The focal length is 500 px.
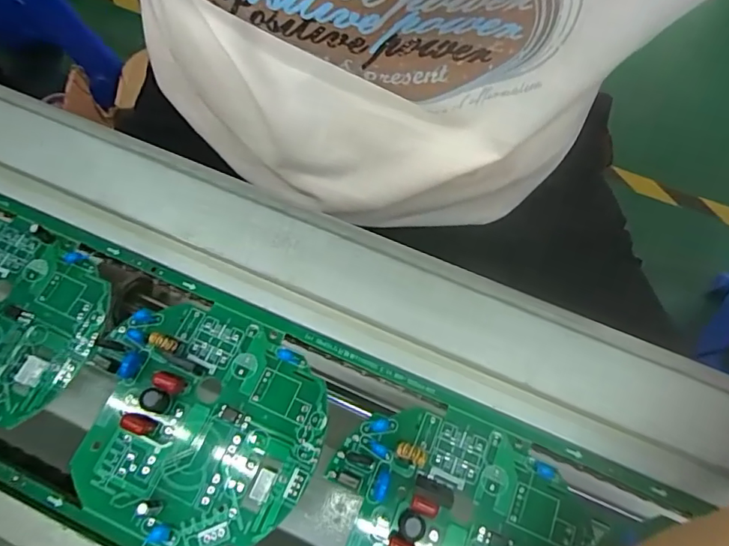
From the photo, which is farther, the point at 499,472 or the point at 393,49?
the point at 393,49

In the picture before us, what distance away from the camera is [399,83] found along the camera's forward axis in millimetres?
237

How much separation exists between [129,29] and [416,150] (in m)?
1.49

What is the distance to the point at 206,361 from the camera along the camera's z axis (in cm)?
20.7

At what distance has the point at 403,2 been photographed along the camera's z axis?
7.54 inches

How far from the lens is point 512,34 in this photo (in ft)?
0.69

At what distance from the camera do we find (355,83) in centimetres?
26.4

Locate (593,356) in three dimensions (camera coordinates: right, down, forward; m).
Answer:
(0.092, 0.033, 0.199)

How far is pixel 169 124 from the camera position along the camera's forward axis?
0.57 m

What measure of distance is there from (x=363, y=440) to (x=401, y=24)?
168 mm

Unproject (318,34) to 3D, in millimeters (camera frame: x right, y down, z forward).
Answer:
(-21, -107, 220)

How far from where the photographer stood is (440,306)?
0.663 ft

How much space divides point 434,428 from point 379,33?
164mm

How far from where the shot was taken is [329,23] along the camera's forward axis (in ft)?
0.70

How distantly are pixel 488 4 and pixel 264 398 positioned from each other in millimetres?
181

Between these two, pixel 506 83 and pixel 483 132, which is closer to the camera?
pixel 506 83

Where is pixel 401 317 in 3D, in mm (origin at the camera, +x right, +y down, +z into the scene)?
(15, 18, 204)

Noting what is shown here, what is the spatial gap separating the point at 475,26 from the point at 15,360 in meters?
0.23

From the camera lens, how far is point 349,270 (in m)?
0.21

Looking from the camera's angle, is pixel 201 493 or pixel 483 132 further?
pixel 483 132

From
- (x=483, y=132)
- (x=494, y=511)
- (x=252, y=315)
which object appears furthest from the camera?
(x=483, y=132)

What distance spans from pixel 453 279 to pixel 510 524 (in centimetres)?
9.2

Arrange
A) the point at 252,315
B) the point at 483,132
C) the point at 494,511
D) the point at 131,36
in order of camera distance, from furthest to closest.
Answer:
the point at 131,36 → the point at 483,132 → the point at 252,315 → the point at 494,511
